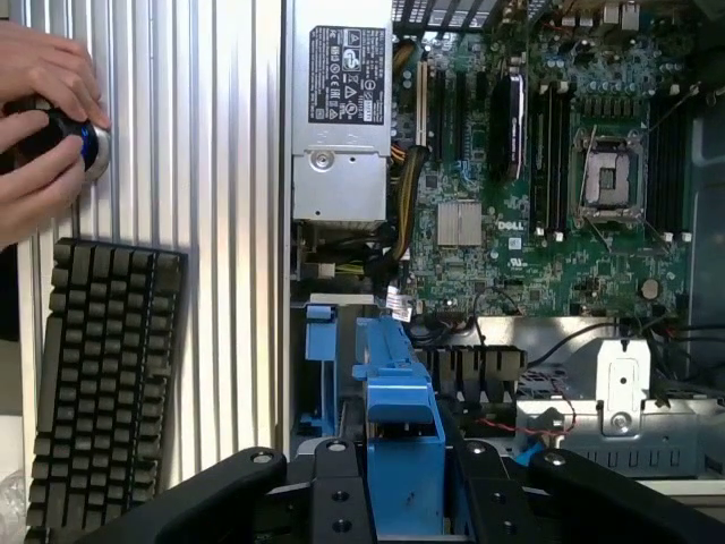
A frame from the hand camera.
Compare the depth of the blue carrier at pixel x=397, y=409 and pixel x=173, y=231. Which is farther?
pixel x=173, y=231
What's the distance to the keyboard at pixel x=103, y=375 from the camera position? Answer in cm.
44cm
Would pixel x=124, y=391 be more than 94cm from the camera in this shot?
no
Pixel x=523, y=322 is less than 20cm from camera, true?
no
From this vantage point, how far off is pixel x=369, y=193? Answer in cm.
30cm
Is pixel x=190, y=455 nearer than 30cm to the camera or not?
no
Let me know the depth of pixel x=242, y=392. Answer in cm.
48cm
In this picture, how far from the camera is pixel x=246, y=28? Answer in cm.
46cm
